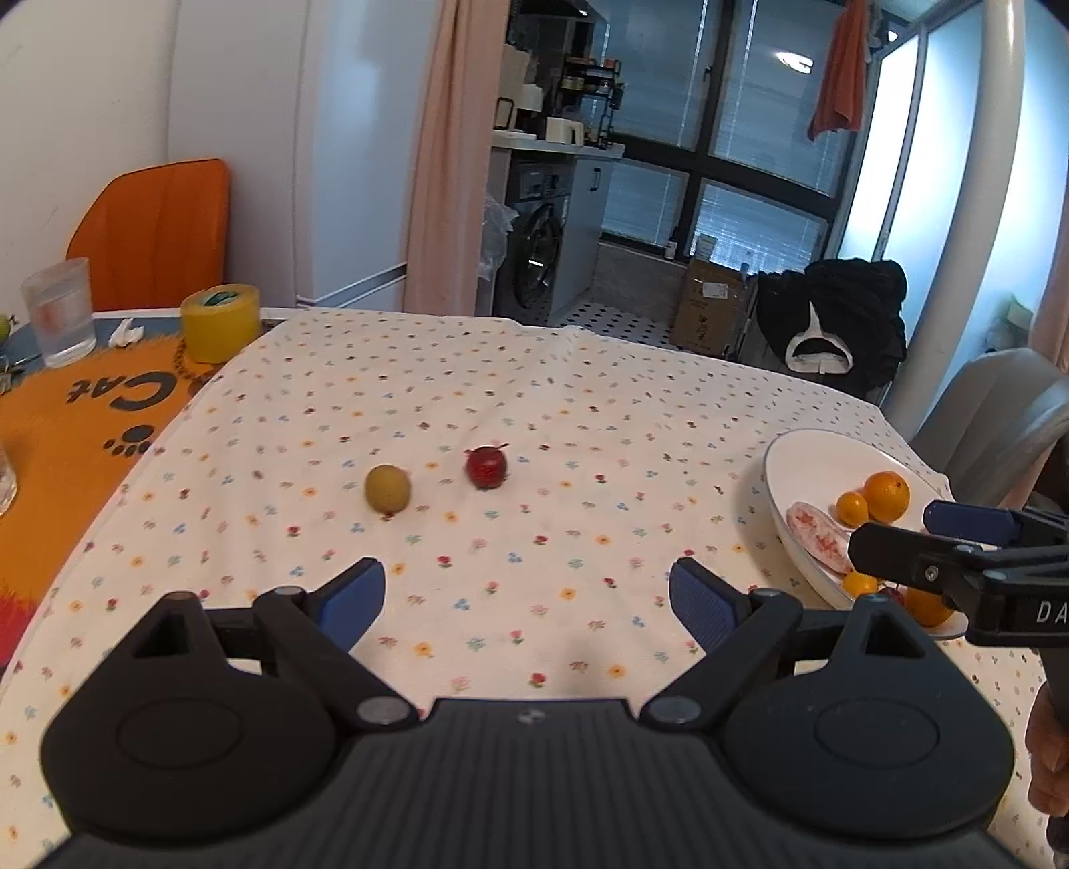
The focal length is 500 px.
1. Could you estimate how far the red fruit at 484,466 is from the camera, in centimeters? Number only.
29.6
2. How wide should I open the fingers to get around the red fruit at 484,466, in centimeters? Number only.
2.5
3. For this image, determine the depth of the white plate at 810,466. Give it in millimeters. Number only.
339
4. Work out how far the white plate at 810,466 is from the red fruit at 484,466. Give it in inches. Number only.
9.7
